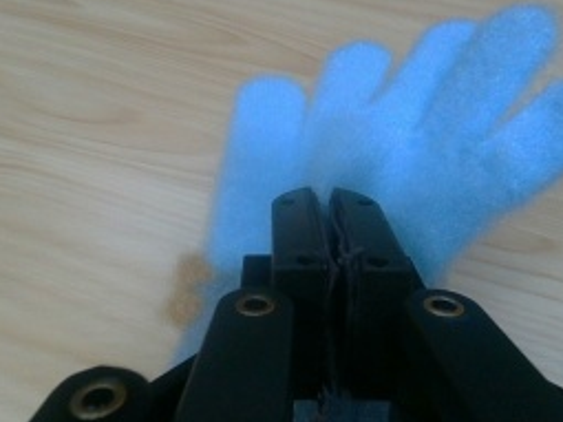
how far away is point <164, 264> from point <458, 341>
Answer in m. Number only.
0.128
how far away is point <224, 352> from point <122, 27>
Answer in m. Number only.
0.226
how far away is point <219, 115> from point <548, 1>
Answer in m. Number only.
0.180
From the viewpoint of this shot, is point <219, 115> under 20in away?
Yes.
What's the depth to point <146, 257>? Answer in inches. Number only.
6.9
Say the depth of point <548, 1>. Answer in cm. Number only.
24.6
